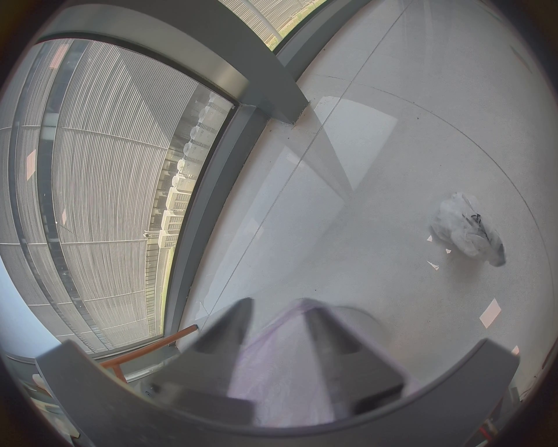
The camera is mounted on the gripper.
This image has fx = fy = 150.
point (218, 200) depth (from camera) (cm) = 37.0
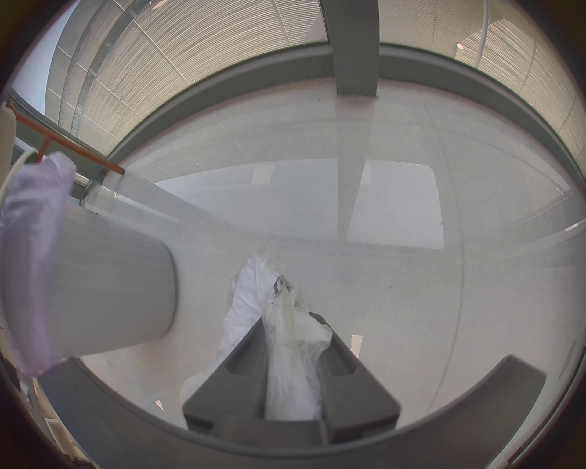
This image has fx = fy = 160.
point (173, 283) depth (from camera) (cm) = 19.1
